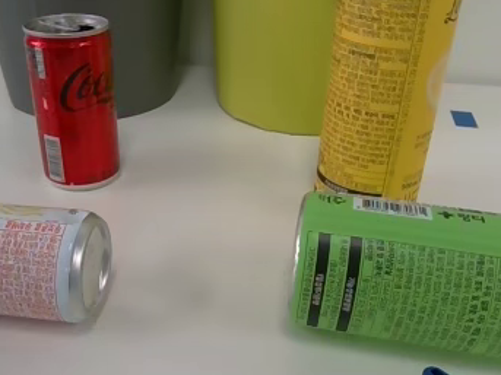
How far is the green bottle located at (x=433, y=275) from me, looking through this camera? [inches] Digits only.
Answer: 9.1
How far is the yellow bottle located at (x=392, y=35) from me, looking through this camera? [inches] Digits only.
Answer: 11.2
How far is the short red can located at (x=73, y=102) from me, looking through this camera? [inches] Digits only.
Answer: 13.8
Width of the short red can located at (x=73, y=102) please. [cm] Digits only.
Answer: 5.0
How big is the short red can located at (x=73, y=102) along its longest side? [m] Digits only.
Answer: 0.110
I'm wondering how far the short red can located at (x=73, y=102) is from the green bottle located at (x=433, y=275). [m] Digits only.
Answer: 0.232
